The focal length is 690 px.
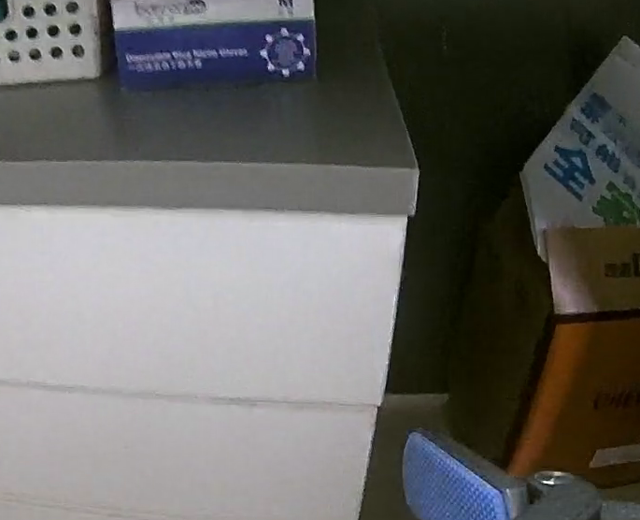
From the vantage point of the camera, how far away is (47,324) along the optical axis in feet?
1.308

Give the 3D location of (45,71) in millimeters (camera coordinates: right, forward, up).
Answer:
(-187, 446, 133)

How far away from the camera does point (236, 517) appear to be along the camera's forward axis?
49.4cm

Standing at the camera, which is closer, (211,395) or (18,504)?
(211,395)

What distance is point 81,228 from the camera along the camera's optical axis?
1.191 feet

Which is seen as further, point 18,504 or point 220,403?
point 18,504

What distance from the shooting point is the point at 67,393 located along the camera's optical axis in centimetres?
42.9

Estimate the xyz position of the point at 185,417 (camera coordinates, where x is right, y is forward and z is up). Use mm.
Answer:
(-85, 438, -102)

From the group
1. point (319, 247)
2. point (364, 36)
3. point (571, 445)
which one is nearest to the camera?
point (319, 247)

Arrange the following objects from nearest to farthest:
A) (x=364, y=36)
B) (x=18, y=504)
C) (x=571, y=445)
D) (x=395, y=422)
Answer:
(x=18, y=504) → (x=364, y=36) → (x=571, y=445) → (x=395, y=422)

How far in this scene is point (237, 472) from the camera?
18.35 inches

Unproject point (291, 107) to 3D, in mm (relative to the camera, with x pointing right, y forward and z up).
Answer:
(-16, 409, 91)

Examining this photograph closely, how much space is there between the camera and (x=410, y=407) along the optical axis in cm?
106.6

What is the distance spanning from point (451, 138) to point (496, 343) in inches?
10.43

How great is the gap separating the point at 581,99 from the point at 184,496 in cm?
65.5

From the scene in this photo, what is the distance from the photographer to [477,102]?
0.837 metres

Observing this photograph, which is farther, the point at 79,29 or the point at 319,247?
the point at 79,29

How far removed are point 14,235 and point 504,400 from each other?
2.189 ft

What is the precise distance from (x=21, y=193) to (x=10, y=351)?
12.2 centimetres

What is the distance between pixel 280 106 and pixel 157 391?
192mm

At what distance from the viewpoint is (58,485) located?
1.584 feet

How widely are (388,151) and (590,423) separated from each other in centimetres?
63.7

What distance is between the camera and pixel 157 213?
35.8 centimetres
